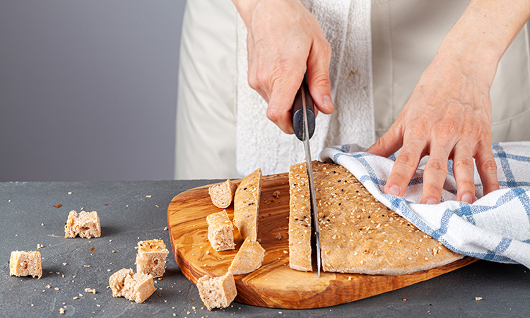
[INFO] true-size winner the bread cube located at [131, 285] vs the olive wood board located at [275, 256]: the olive wood board
[INFO] width of the bread cube located at [131, 285] in scene: 3.2 centimetres
[INFO] the knife located at [305, 135] ↔ the bread cube located at [131, 285] distance: 28.1 centimetres
